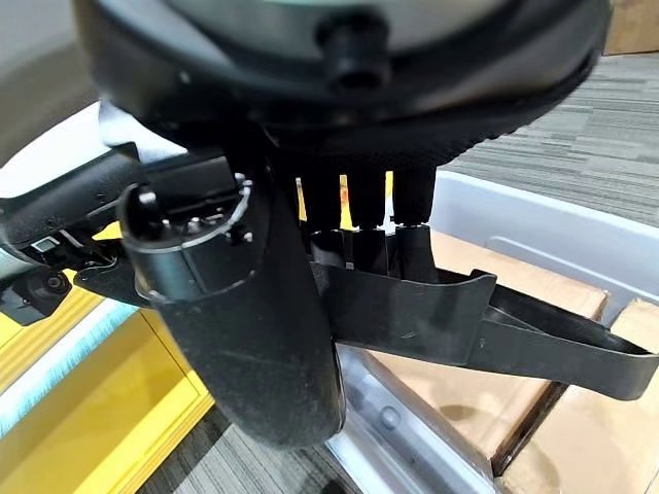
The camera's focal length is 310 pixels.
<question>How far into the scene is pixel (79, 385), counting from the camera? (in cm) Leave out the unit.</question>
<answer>78.5</answer>
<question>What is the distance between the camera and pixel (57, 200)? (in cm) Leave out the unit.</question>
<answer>13.7</answer>
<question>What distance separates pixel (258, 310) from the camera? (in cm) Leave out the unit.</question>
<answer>6.1</answer>
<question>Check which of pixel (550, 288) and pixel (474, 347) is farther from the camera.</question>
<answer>pixel (550, 288)</answer>
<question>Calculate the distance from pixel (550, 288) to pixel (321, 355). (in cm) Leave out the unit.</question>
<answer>42.0</answer>
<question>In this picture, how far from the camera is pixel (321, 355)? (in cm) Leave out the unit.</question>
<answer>7.3</answer>
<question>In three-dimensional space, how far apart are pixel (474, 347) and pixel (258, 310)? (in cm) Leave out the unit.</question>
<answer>6.9</answer>
